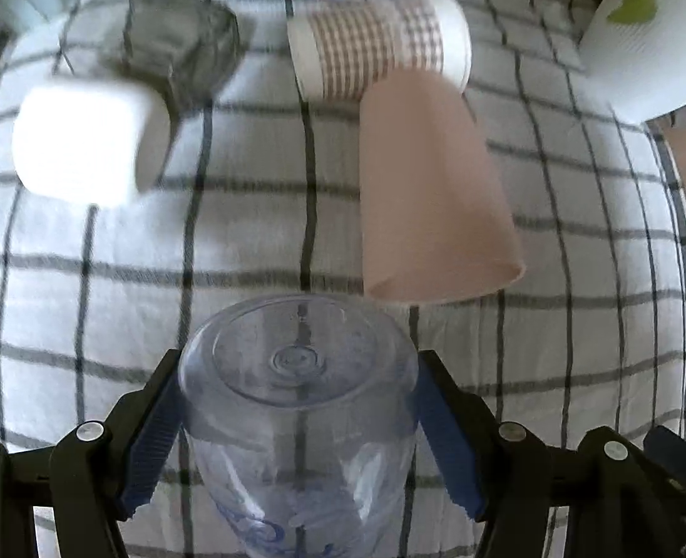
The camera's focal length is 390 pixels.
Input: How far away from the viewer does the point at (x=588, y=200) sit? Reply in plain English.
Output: About 9.7 inches from the camera.
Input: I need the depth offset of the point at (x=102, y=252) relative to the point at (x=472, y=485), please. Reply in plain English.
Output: The gap is 4.3 inches.
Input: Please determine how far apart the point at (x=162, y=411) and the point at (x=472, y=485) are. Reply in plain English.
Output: Close to 2.9 inches.
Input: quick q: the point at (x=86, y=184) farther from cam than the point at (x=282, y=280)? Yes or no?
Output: no
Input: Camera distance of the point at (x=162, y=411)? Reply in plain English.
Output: That's 3.3 inches.
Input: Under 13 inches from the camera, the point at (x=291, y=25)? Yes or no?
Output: yes
